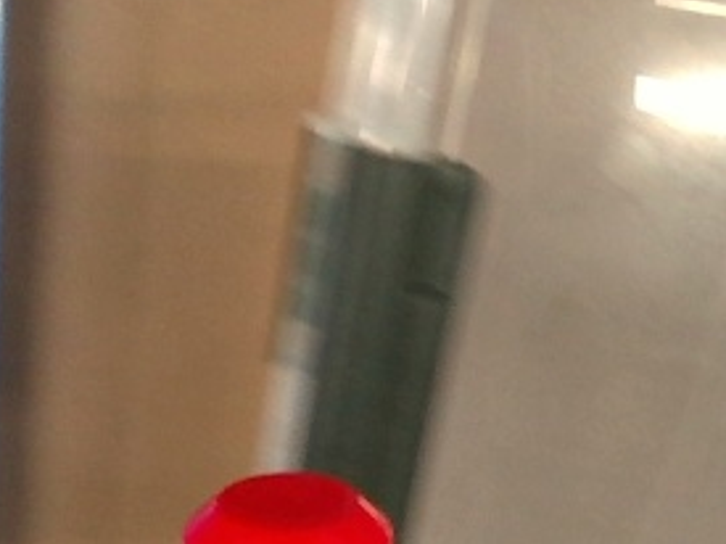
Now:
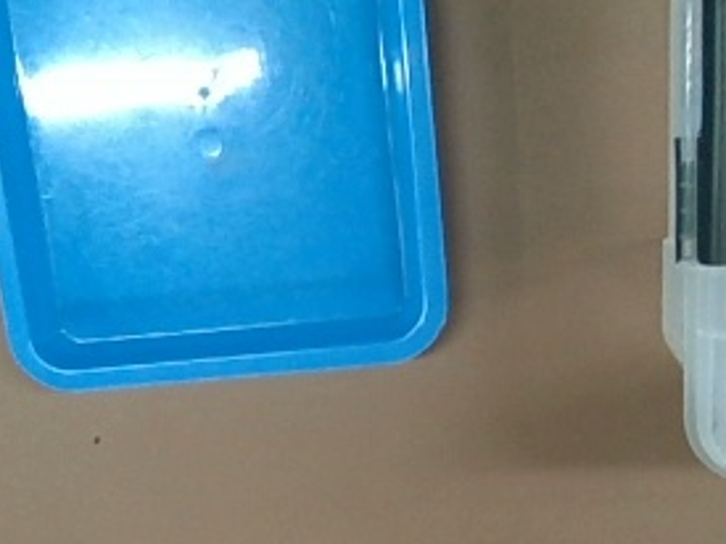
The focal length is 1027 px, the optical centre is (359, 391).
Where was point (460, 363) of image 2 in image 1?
out of view
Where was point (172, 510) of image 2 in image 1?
out of view
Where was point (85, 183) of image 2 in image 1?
out of view
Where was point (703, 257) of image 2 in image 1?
out of view
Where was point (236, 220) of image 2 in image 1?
out of view
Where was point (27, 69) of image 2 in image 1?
out of view
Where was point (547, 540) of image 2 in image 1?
out of view
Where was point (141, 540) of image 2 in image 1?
out of view
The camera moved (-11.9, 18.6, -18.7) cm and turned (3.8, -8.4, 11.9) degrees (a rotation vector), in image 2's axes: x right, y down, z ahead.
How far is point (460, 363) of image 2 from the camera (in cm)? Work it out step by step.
In image 1: out of view, so can't triangulate
Estimated depth ~ 63.5 cm
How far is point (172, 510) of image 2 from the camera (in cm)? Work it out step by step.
In image 1: out of view, so can't triangulate
Estimated depth ~ 66.6 cm
